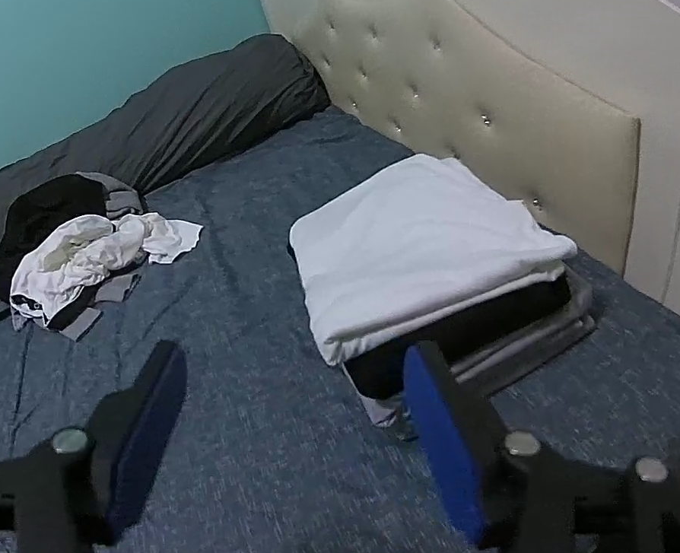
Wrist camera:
**Find the depth of the long grey bolster seen at (115, 159).
1) 41 in 2) 68 in**
1)

**How much more distant from the viewpoint is the cream tufted headboard seen at (479, 89) than the blue bedsheet seen at (236, 507)?
1) 3 in 2) 5 in**
2)

**How far does the camera sit from the spot at pixel (175, 57)?
1) 26 in 2) 48 in 3) 14 in 4) 88 in**
2)

**What's the range from the camera to the spot at pixel (402, 536)?
1) 6 in 2) 15 in 3) 9 in**
2)

